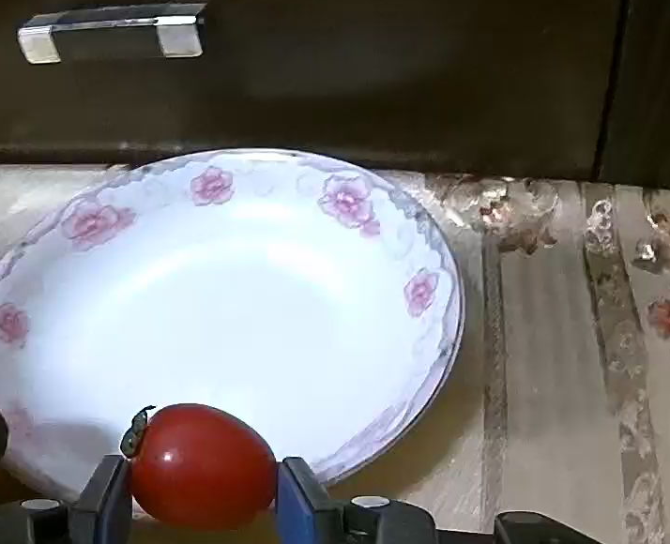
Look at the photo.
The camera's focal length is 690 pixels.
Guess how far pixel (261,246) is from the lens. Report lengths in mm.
Approximately 291 mm.
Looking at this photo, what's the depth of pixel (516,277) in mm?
Approximately 284 mm.
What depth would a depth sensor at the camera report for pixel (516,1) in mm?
Approximately 267 mm.
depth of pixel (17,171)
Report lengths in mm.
Approximately 347 mm.
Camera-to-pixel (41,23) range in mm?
Approximately 287 mm.
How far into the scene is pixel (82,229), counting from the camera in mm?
Approximately 284 mm.
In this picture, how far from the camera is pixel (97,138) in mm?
Approximately 339 mm.
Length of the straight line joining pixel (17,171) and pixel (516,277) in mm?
Approximately 261 mm.
